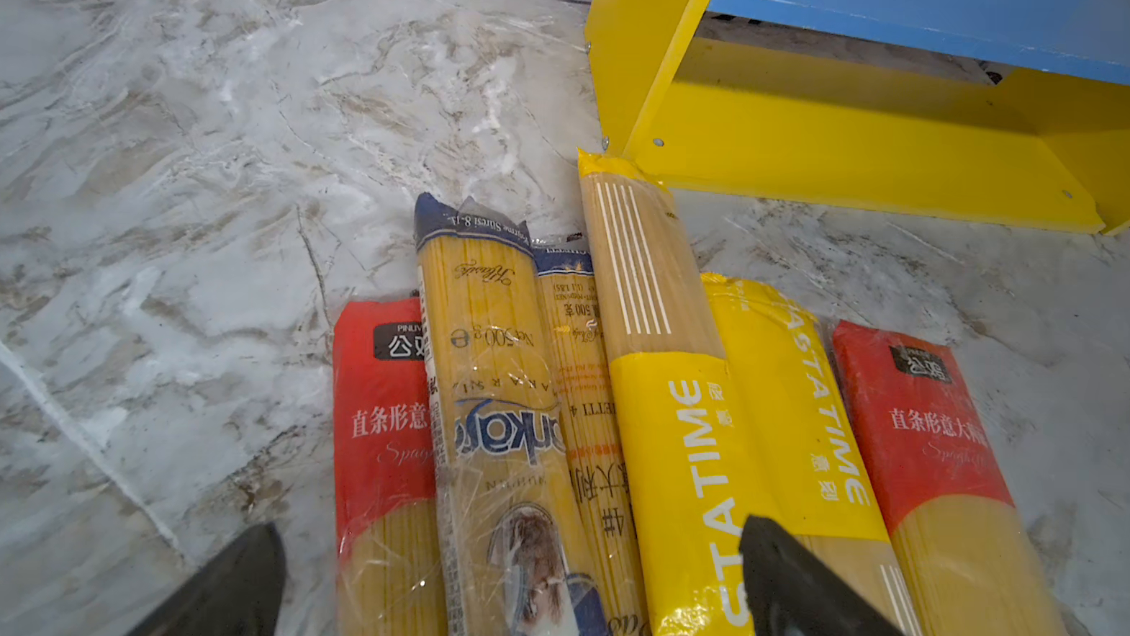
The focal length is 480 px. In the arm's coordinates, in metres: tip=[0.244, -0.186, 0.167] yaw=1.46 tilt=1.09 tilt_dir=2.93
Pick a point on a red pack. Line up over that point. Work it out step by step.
Red pack: pixel (383, 437)
Where the gripper would land: (454, 606)
Error right in the picture ≈ -0.035 m
Error up in the picture ≈ 0.062 m
Picture right, in the arm's axes = (cos(yaw), sin(yaw)) = (cos(1.46), sin(1.46)) = (0.111, 0.994)
Picture up, in the arm's axes = (-sin(yaw), cos(yaw)) = (-0.994, 0.111)
Move = error right * picture right + error up * picture up = -0.035 * (0.111, 0.994) + 0.062 * (-0.994, 0.111) = (-0.066, -0.028) m
Target = tip + move = (0.244, -0.186) + (-0.066, -0.028) = (0.178, -0.214) m
Distance to move = sqrt((-0.066)^2 + (-0.028)^2) = 0.072 m
Already lined up (within 0.02 m)? 0.072 >= 0.02, so no
